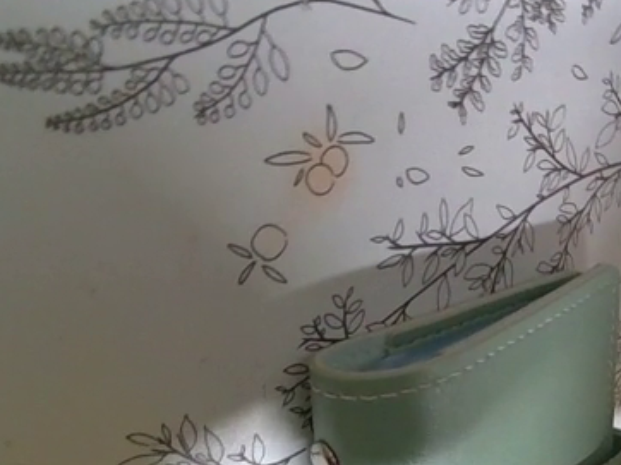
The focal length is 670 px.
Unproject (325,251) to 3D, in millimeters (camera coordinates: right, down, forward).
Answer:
(3, 3, 108)

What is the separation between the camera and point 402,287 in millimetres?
118

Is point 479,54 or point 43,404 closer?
point 43,404

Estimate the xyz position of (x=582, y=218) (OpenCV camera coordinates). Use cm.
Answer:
(6.2, -0.3, 14.6)

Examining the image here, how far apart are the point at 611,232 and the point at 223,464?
0.107 metres

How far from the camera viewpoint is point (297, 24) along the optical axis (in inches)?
3.92

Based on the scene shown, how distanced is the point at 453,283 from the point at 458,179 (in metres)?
0.020

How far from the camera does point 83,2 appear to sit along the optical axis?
0.083m

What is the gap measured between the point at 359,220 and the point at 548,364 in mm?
45

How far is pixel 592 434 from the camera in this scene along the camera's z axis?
0.436 ft

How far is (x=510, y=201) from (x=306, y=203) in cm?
4.9

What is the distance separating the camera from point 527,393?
115mm

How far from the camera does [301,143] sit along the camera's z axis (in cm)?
10.2

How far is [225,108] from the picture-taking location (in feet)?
0.312

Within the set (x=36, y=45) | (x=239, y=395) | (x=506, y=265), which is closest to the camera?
(x=36, y=45)

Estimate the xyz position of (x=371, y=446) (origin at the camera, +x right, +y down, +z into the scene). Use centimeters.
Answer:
(0.9, 3.2, 9.8)

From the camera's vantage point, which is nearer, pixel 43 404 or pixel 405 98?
pixel 43 404

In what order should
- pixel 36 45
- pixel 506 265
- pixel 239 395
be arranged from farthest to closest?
1. pixel 506 265
2. pixel 239 395
3. pixel 36 45

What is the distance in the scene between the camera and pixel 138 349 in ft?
0.303

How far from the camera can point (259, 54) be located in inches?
3.81

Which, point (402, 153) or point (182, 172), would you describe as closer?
point (182, 172)

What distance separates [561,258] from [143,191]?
0.312 ft
